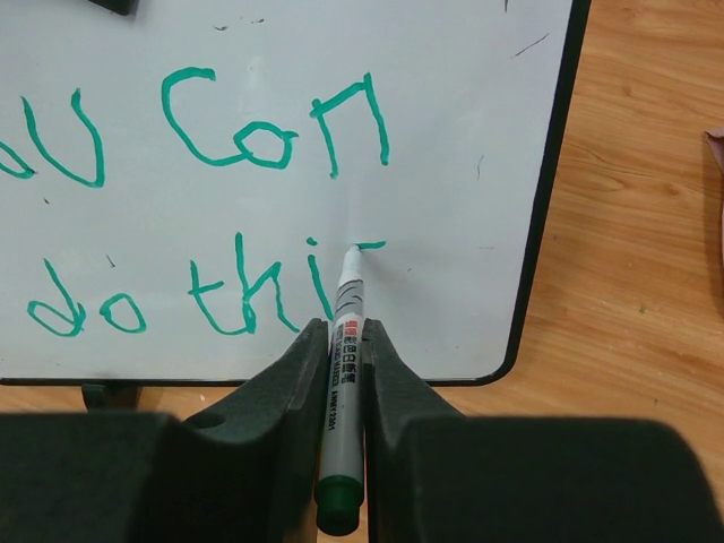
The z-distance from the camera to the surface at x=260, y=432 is 2.6 inches.
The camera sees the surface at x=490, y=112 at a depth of 6.6 inches.
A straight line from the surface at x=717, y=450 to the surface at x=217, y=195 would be 11.4 inches long.
